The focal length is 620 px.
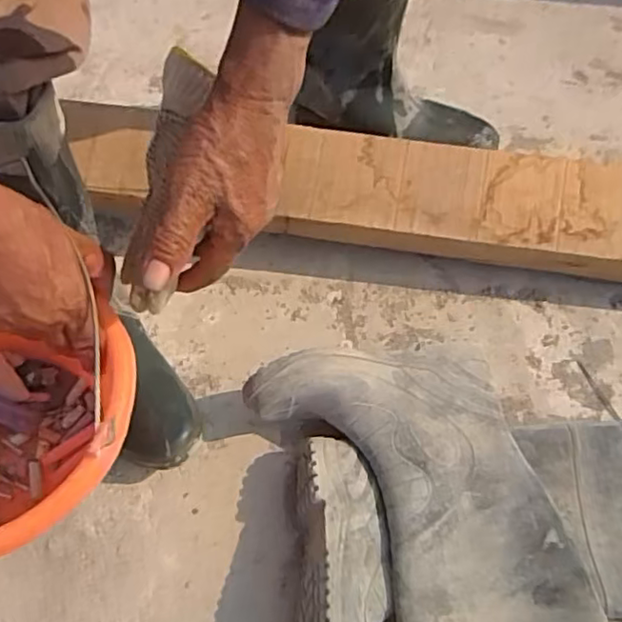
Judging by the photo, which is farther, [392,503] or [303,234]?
[303,234]

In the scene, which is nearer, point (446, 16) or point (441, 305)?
point (441, 305)

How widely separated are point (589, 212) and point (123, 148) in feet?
1.735

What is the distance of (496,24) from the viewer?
1.033 m

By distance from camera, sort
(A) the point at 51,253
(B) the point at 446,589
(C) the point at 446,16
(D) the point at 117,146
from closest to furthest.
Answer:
(A) the point at 51,253, (B) the point at 446,589, (D) the point at 117,146, (C) the point at 446,16

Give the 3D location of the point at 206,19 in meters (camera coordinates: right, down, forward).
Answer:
(-0.166, -0.448, 1.023)

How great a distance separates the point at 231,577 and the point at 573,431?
1.267 ft

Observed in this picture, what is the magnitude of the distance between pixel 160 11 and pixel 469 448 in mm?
839

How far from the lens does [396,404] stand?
611 millimetres

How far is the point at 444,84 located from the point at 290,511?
0.658 metres

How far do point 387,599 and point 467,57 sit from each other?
791 mm

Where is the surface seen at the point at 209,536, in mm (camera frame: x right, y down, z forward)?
(-105, 232, 611)

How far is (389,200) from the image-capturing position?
2.382ft

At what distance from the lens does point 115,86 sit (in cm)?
96.9

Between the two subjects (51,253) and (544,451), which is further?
(544,451)

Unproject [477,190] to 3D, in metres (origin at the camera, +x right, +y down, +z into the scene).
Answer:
(0.185, -0.131, 0.729)

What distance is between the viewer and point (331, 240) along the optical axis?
0.783m

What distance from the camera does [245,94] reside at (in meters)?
0.377

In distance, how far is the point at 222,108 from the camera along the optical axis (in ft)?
1.255

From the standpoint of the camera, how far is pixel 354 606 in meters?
0.502

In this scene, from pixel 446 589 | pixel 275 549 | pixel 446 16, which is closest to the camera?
pixel 446 589

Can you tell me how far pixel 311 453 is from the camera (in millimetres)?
595

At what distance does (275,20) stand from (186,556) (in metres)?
0.482
